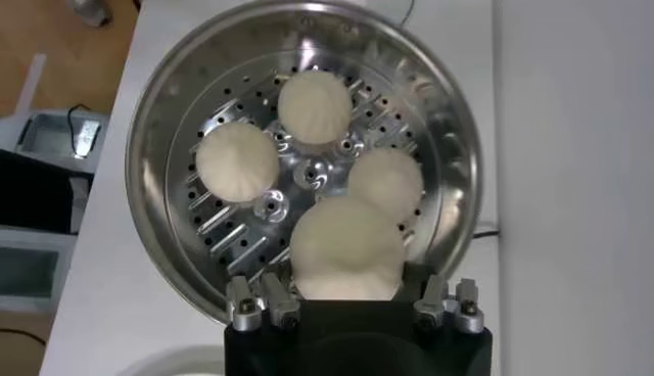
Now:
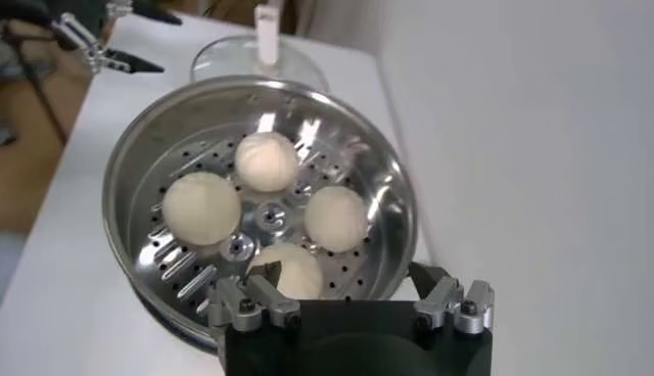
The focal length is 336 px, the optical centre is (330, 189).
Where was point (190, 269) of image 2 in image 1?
[223, 225]
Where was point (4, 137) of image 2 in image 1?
[100, 18]
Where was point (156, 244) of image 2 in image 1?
[192, 195]
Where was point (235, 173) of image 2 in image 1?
[277, 120]
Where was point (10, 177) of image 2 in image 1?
[108, 60]
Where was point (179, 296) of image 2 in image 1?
[211, 251]
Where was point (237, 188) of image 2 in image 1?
[278, 137]
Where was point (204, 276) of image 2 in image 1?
[237, 234]
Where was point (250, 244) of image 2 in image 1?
[286, 205]
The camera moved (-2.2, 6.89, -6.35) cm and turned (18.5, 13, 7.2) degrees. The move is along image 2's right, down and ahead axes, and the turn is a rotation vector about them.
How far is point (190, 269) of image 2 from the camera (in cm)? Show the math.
Match in image 1: (223, 225)
Lens distortion: small
Corrected for the turn = (223, 225) rotated by (-18.5, -13, -7.2) degrees = (127, 377)
Parallax in y = 377 - 269 = 108 px
Pixels from centre = 377 - 189 = 188 px
Depth = (focal length * move down - pixels from centre * move ahead) / parallax = (336 * 6.89 - 188 * (-6.35)) / 108 = (2315.04 - (-1193.8)) / 108 = 3508.84 / 108 = 32.5 cm
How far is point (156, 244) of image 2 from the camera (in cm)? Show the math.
Match in image 1: (192, 195)
Lens distortion: small
Corrected for the turn = (192, 195) rotated by (-18.5, -13, -7.2) degrees = (86, 345)
Parallax in y = 345 - 244 = 101 px
Pixels from centre = 345 - 189 = 156 px
Depth = (focal length * move down - pixels from centre * move ahead) / parallax = (336 * 6.89 - 156 * (-6.35)) / 101 = (2315.04 - (-990.6)) / 101 = 3305.64 / 101 = 32.7 cm
